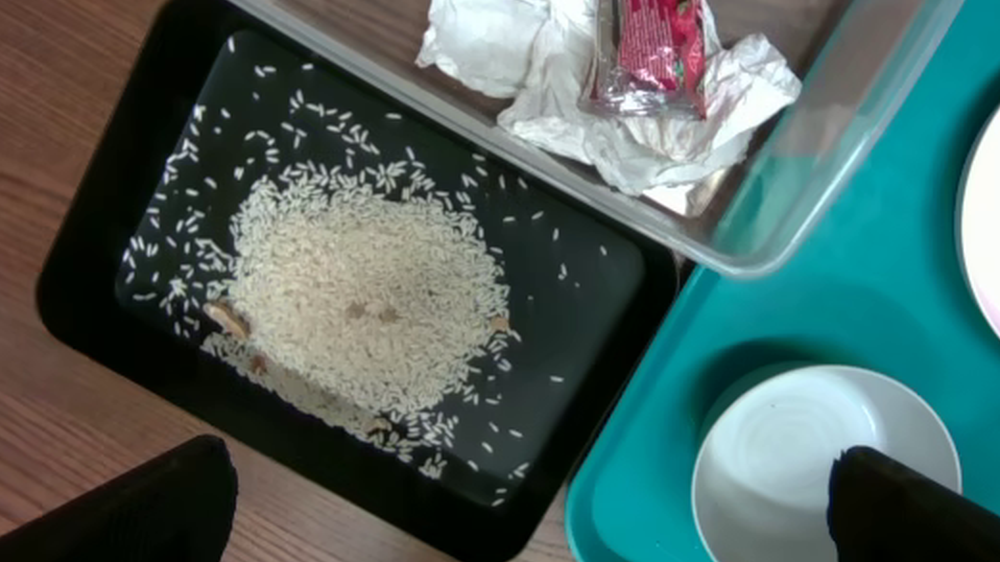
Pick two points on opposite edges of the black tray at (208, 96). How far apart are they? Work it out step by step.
True size ≈ 28.3 cm
Edge pixels: (99, 148), (600, 428)
Size in the image = √((600 - 99)² + (428 - 148)²) = 574 px
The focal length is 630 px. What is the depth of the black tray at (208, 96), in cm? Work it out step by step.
Depth = focal length · true size / size in the image = 630 · 28.3 / 574 = 31.1 cm
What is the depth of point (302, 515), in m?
0.349
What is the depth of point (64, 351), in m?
0.344
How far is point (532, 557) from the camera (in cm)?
34.5
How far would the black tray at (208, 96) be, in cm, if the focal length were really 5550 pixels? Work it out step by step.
Depth = focal length · true size / size in the image = 5550 · 28.3 / 574 = 273.6 cm
